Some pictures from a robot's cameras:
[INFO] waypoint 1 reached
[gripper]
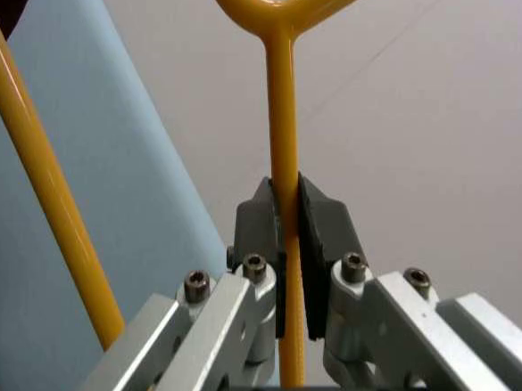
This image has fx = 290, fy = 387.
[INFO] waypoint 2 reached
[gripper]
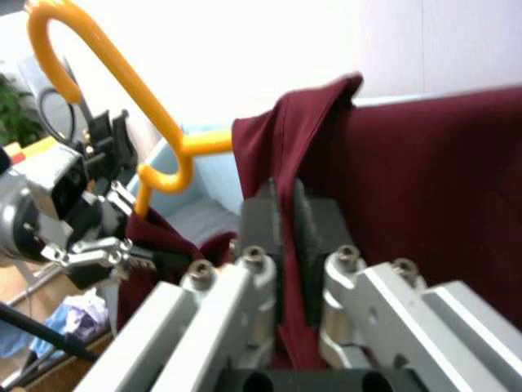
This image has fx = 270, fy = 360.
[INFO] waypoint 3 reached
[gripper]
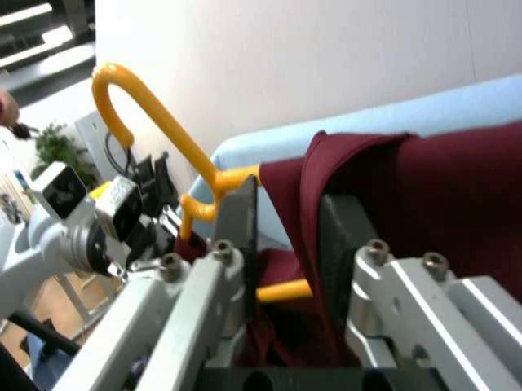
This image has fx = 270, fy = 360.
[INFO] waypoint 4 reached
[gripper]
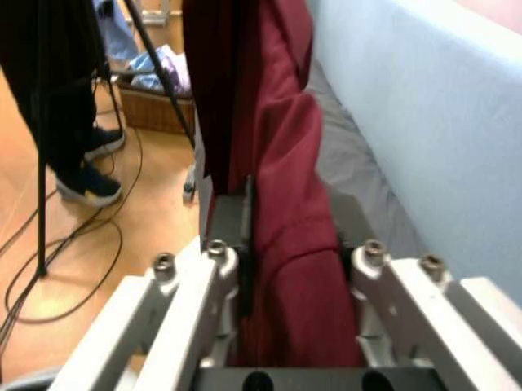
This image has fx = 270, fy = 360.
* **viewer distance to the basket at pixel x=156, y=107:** 61.0 inches.
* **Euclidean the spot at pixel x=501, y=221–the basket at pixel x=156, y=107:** 60.9 inches.
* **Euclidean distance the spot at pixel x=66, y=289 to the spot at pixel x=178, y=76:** 37.8 inches.
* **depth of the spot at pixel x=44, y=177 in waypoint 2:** 9.5 inches.
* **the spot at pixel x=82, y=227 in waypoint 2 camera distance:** 10.9 inches.
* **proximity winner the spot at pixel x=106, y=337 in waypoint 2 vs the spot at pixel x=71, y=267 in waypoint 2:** The spot at pixel x=71, y=267 in waypoint 2.
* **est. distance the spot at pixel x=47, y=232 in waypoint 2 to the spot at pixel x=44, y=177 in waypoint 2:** 2.3 inches.
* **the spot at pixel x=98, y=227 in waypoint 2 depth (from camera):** 11.1 inches.
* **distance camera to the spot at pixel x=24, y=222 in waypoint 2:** 11.5 inches.
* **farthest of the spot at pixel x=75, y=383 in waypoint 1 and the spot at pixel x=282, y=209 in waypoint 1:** The spot at pixel x=75, y=383 in waypoint 1.
